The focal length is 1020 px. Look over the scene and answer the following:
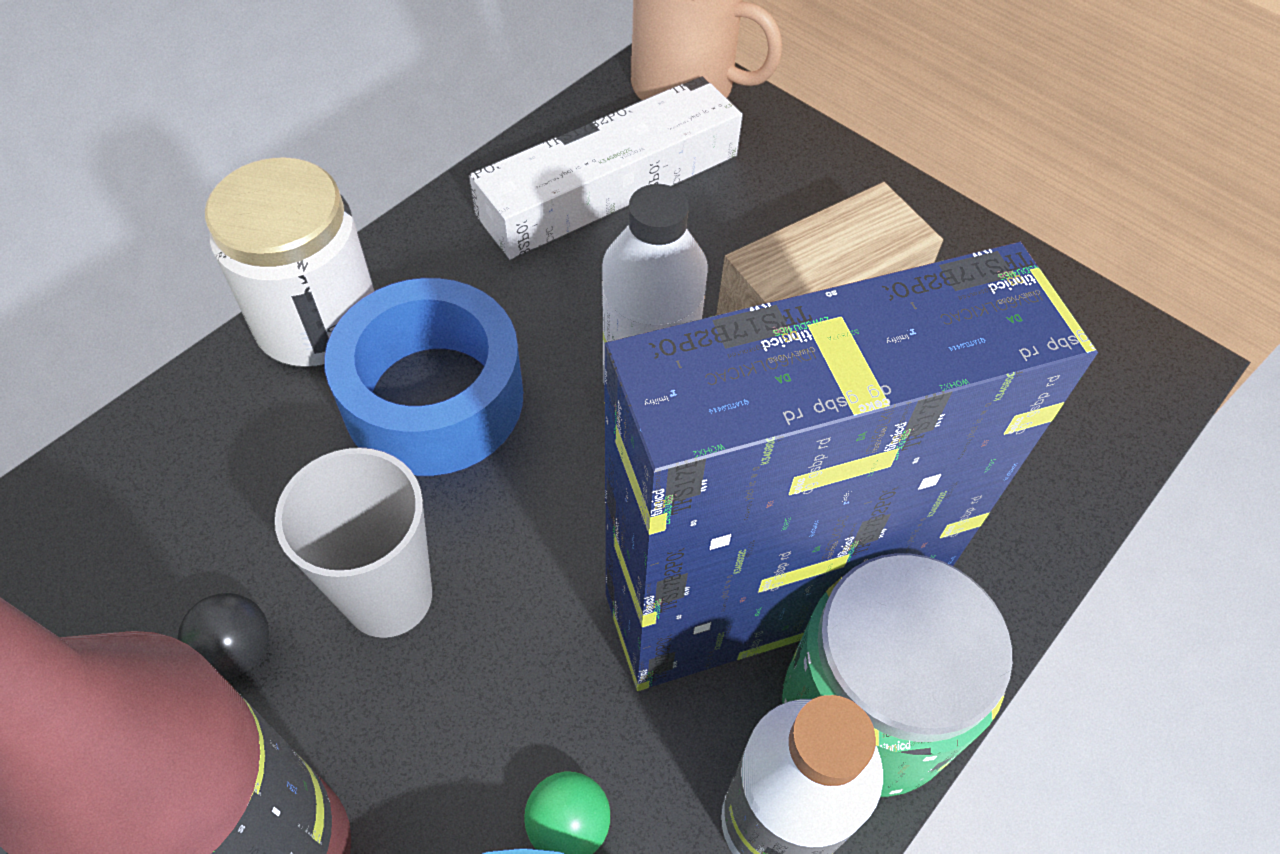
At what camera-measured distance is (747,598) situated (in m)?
0.46

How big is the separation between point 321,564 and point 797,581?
0.772ft

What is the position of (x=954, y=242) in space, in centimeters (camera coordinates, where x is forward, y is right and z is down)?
(70.1, 21.7, -12.7)

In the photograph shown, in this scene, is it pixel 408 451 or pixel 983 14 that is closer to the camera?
pixel 408 451

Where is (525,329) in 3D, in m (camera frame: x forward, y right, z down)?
(0.651, -0.073, -0.062)

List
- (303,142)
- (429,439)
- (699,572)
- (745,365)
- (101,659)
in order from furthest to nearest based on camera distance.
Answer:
(303,142) > (429,439) > (699,572) > (745,365) > (101,659)

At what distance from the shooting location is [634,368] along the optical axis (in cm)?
35.6

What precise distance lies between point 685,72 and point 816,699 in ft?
1.65

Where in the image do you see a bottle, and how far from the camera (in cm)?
(804, 779), 38.0 cm

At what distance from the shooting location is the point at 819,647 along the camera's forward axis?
0.45 m

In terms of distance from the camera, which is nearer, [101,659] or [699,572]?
[101,659]

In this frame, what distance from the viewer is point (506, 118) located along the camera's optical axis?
195.4cm

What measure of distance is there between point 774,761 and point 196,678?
0.21 metres

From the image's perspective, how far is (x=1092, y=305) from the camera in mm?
674

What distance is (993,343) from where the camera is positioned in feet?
1.20

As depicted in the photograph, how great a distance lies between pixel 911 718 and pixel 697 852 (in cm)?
13.5

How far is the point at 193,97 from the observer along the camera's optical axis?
196.3 cm

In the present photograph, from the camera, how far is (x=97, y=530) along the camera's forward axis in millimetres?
567
